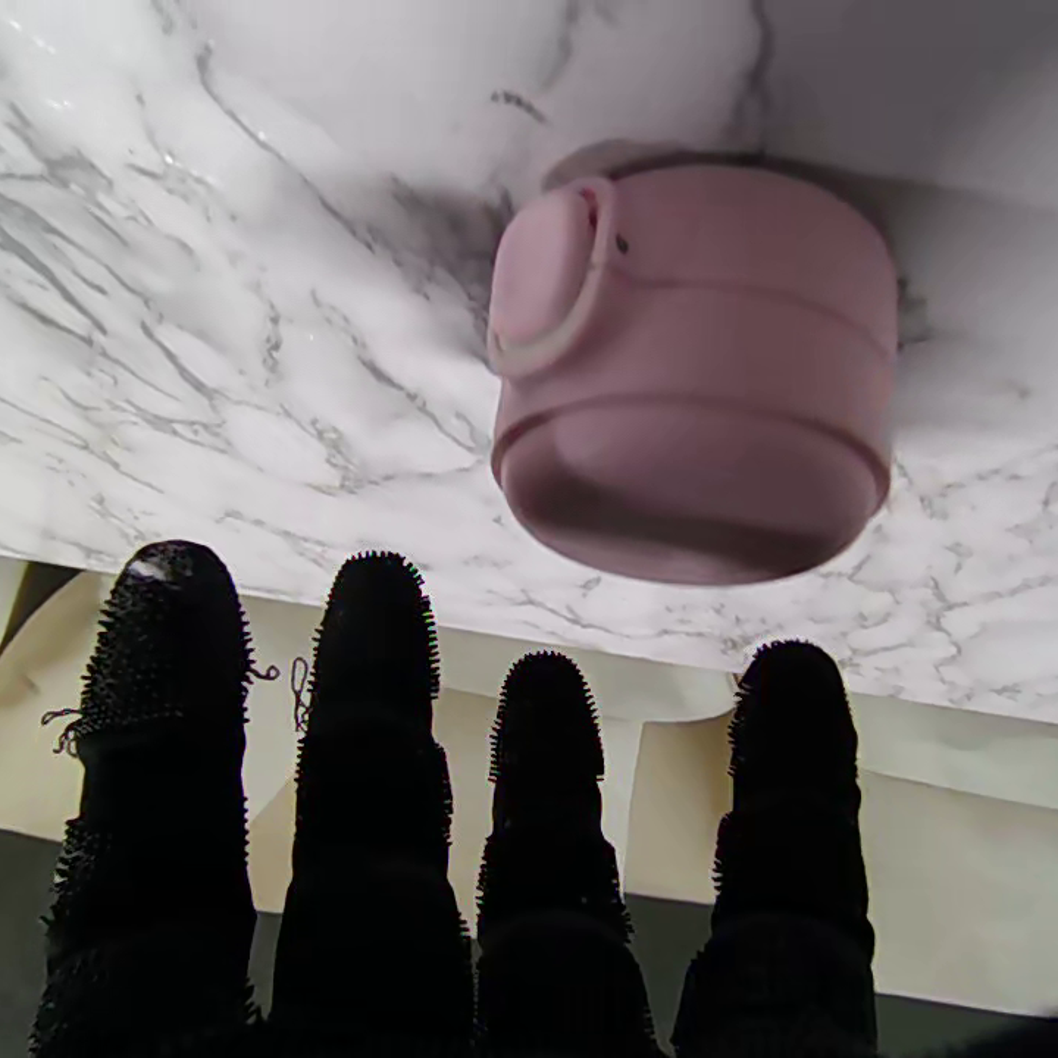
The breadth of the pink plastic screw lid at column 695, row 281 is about 0.058 metres.
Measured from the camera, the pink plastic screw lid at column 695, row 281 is 0.108 metres away.
